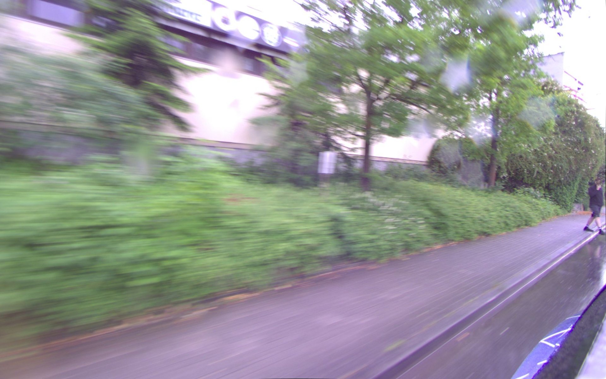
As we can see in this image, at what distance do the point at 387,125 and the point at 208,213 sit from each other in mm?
4110

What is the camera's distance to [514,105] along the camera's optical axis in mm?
11908

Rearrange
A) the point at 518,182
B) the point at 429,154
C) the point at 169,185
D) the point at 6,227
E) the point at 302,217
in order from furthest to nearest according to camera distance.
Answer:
the point at 518,182 → the point at 429,154 → the point at 302,217 → the point at 169,185 → the point at 6,227

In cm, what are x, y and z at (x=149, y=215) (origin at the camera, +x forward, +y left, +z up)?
(388, 185, -35)

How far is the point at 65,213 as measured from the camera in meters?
2.97

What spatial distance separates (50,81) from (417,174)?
39.6 feet

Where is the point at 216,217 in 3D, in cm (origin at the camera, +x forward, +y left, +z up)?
(421, 112, -41)

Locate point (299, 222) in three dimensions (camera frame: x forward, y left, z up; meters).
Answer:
(4.96, -0.01, -0.56)

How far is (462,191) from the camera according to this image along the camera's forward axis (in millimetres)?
11176

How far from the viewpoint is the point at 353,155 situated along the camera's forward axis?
10.9m

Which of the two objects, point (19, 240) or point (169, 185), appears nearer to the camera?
point (19, 240)

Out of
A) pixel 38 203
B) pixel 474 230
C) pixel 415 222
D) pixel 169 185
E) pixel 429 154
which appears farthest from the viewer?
pixel 429 154

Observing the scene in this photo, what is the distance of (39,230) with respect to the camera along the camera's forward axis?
2663 millimetres

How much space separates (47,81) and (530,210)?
14.5 metres

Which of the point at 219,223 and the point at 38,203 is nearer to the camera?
the point at 38,203

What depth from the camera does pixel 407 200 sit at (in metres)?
7.67

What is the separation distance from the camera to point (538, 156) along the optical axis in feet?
57.3

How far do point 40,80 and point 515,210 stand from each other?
1320 cm

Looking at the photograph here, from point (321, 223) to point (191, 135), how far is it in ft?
20.4

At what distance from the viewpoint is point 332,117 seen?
6.64m

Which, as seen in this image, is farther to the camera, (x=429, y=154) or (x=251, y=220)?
(x=429, y=154)

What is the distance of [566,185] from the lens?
1853cm

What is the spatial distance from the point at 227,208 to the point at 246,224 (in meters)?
0.36
